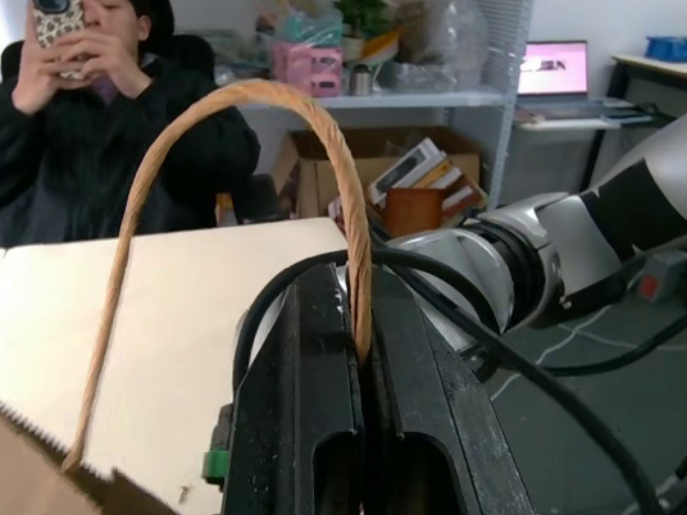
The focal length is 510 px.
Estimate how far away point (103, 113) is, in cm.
96.2
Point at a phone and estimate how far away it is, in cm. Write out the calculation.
Location: (59, 16)
Endpoints: (32, 11), (82, 4)
Apparent span = √((82 − 32)² + (11 − 4)²) = 50 px
Physical span ≈ 7.8 cm
Depth = focal length × physical span / apparent span = 510 × 7.8 / 50 = 79.6 cm
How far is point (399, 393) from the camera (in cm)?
6.2
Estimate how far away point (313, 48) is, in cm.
140.1
